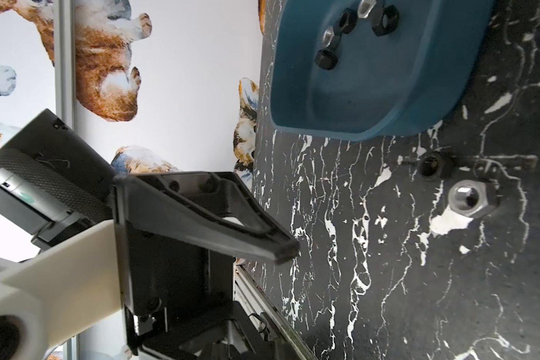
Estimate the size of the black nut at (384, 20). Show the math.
Physical span ≈ 2.6 cm
Endpoints: (370, 20), (398, 20)
Span in the image = 398 − 370 = 28 px
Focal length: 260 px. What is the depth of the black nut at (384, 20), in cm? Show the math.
Depth = focal length × physical span ÷ span in the image = 260 × 2.6 ÷ 28 = 24.1 cm
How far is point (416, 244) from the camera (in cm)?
22.7
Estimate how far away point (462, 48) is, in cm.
17.1
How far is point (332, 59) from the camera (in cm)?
33.1
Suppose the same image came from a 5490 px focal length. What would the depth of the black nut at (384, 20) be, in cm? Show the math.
Depth = focal length × physical span ÷ span in the image = 5490 × 2.6 ÷ 28 = 509.8 cm
